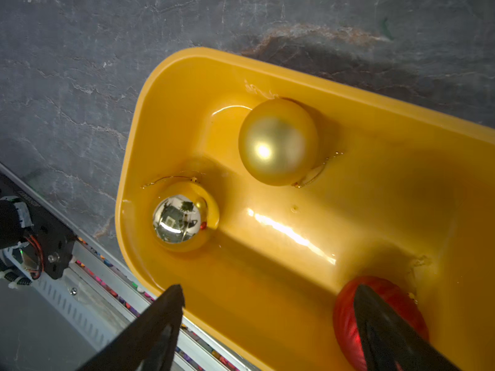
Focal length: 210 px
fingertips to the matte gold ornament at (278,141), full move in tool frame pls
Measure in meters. 0.007 meters to the right, 0.048 meters up, 0.070 meters forward
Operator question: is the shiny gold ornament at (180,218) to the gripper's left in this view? Yep
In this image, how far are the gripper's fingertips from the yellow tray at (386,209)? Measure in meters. 0.117 meters
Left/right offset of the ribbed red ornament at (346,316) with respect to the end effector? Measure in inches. 2.1 inches to the right
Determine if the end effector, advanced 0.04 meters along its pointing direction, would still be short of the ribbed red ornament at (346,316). Nope
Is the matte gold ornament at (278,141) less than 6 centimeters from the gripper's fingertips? Nope
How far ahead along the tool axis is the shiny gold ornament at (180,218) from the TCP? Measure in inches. 3.0 inches
